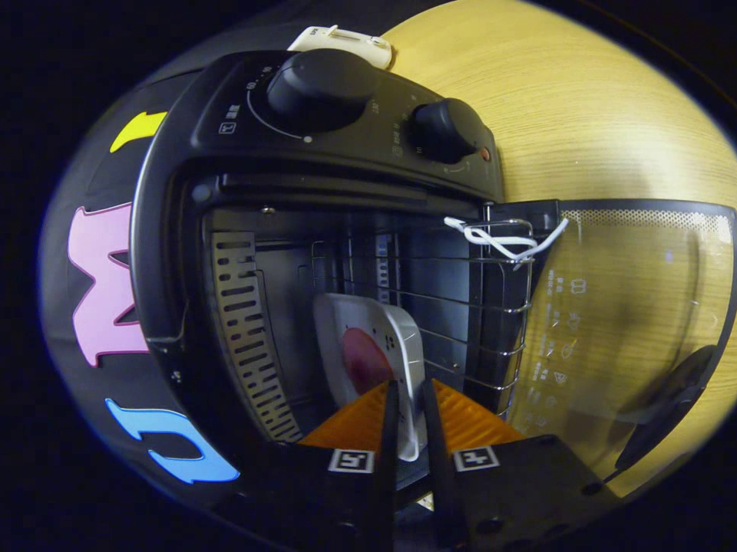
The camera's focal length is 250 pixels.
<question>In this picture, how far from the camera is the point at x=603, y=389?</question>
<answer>8.7 centimeters</answer>
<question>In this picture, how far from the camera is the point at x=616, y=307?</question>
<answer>8.9 centimeters</answer>
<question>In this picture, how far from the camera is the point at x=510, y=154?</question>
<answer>13.5 centimeters</answer>
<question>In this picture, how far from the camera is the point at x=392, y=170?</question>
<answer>9.0 centimeters</answer>
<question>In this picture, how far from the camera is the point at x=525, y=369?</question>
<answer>13.6 centimeters</answer>
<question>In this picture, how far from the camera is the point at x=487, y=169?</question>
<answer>12.1 centimeters</answer>
